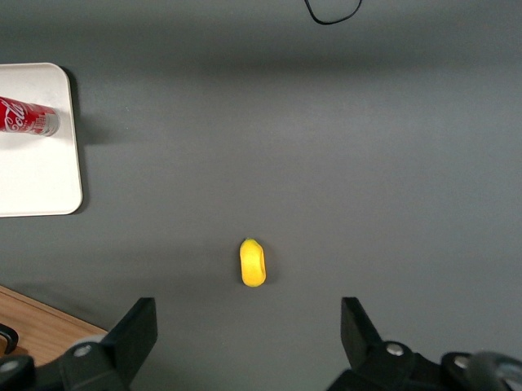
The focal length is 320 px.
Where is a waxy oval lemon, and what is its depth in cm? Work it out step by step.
Pixel: (253, 262)
Endpoints: (250, 237), (255, 287)
Size in pixels = √((255 − 250)² + (287 − 237)²) = 50 px
Real size ≈ 8.7 cm
Distance from the camera = focal length × real size / size in pixels = 320 × 8.7 / 50 = 55.7 cm
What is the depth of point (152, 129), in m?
0.564
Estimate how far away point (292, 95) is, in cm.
55.9
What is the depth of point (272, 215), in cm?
58.4
